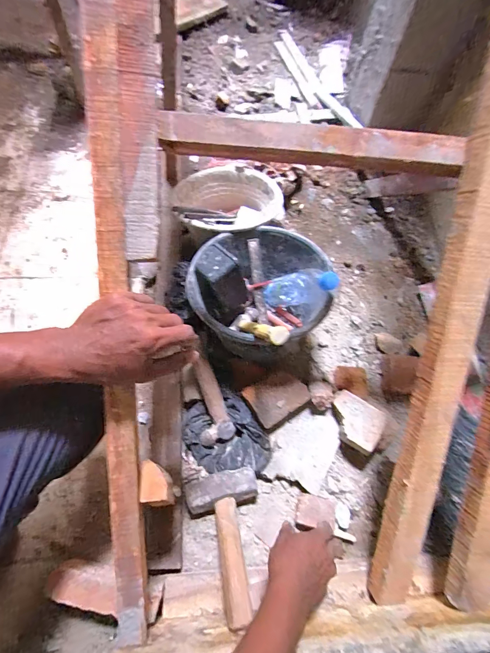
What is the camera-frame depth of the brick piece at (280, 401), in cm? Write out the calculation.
Edges: (257, 418), (306, 386)
Actual size parallel to the image plane ≈ 12.0 cm
Apparent size = sqrt((306 - 257)^2 + (418 - 386)^2) = 59 px
Focal length ≈ 330 px
Depth = focal length * actual size / apparent size = 330 * 12.0 / 59 = 67.1 cm
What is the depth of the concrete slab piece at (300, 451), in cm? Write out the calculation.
Edges: (329, 412), (303, 489)
Actual size parallel to the image plane ≈ 16.8 cm
Apparent size = sqrt((329 - 303)^2 + (489 - 412)^2) = 81 px
Depth = focal length * actual size / apparent size = 330 * 16.8 / 81 = 68.4 cm
